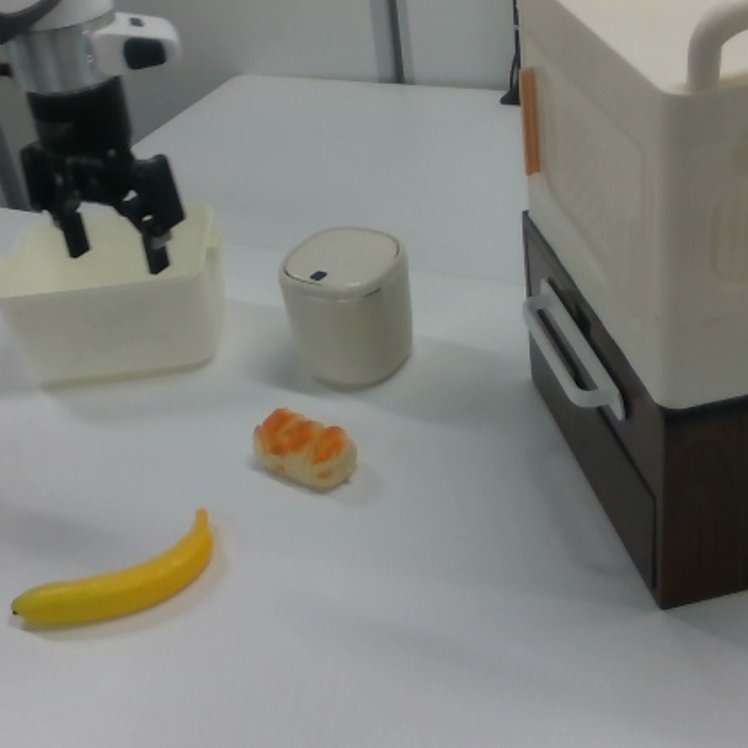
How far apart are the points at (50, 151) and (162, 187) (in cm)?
9.2
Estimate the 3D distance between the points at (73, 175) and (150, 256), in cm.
9.1
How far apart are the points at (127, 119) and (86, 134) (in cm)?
4.3
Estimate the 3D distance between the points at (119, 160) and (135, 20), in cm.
11.2
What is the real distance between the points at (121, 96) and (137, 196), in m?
0.086
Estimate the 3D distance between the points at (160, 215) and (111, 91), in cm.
10.5
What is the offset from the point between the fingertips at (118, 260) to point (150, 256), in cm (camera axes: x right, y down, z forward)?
3.6, -0.1, -4.0
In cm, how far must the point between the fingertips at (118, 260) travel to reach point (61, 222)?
5.9
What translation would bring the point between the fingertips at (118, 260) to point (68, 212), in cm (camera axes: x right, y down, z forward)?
-4.3, -4.2, -0.1
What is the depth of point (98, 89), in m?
0.866
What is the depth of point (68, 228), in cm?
95.0
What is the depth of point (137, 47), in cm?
83.4
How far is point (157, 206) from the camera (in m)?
0.872
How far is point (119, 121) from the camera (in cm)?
86.8
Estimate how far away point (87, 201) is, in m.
0.918
